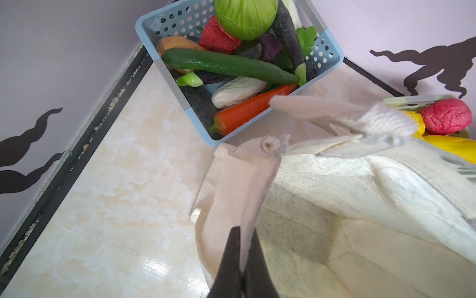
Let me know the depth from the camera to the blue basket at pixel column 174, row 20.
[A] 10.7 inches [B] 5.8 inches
[A] 10.7 inches
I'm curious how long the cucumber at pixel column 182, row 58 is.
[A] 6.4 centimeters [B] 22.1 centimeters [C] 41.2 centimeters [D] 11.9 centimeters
[B] 22.1 centimeters
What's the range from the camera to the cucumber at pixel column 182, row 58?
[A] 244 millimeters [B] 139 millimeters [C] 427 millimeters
[A] 244 millimeters
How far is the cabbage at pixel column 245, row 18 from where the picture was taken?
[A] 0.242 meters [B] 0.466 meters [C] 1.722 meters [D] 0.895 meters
[A] 0.242 meters
